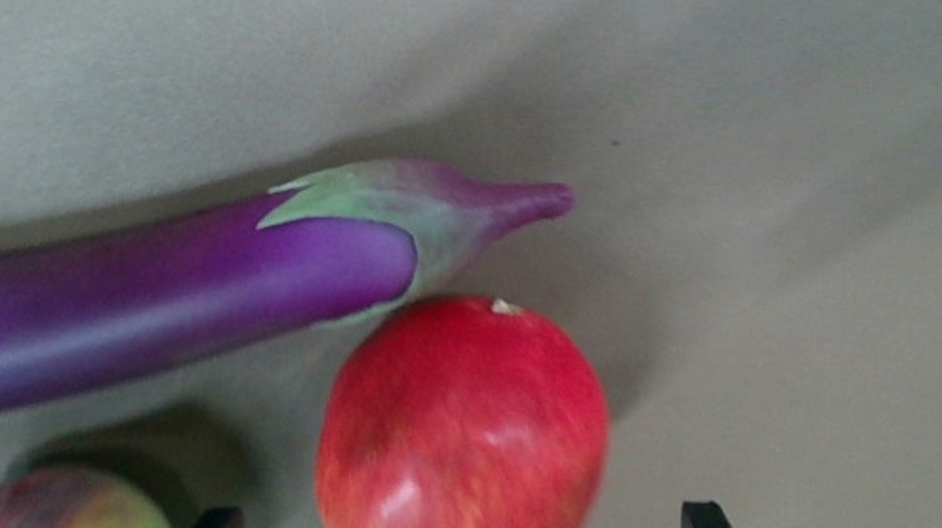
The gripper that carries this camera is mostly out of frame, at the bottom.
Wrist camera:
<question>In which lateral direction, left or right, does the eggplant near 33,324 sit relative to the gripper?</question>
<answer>left</answer>
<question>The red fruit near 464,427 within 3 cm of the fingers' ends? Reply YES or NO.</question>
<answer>YES</answer>
